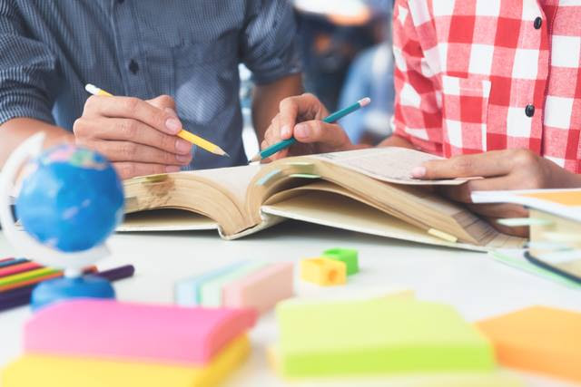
- Where along the depth axis is the teal pencil at pixel (326, 120), counting from the camera?
- roughly 970 millimeters
- Verify: width of the yellow pencil at pixel (181, 134) > 20 millimeters? Answer yes or no.
- no
- Give me the range from the camera to the yellow pencil at pixel (181, 134).
- roughly 901 millimeters
- What distance separates the open book from the camera?
- roughly 852 millimeters
